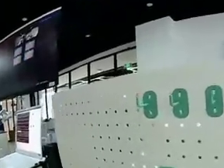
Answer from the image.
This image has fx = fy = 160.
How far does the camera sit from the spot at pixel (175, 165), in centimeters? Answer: 22.4 cm
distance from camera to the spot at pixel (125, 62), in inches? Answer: 155.8 in
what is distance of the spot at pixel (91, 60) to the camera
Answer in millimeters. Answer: 4775 mm
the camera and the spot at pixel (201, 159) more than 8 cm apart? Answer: yes
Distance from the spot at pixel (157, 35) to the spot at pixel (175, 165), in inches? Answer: 114.6 in
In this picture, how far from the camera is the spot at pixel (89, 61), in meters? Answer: 4.856 m
